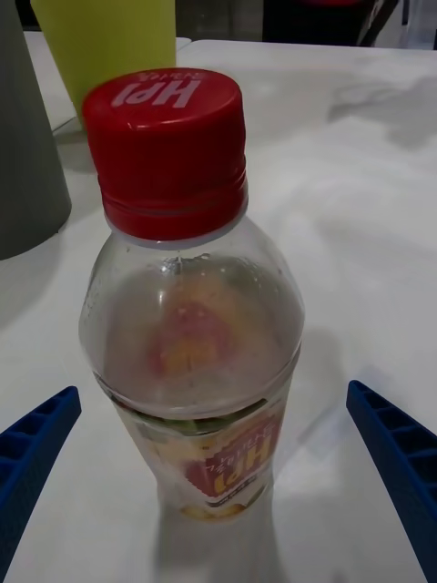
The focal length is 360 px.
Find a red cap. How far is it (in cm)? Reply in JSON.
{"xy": [159, 155], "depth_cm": 5.9}
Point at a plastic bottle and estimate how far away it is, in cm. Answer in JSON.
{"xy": [199, 334], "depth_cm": 8.5}
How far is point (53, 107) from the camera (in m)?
0.631
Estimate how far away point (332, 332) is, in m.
0.281
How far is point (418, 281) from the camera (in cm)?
31.3
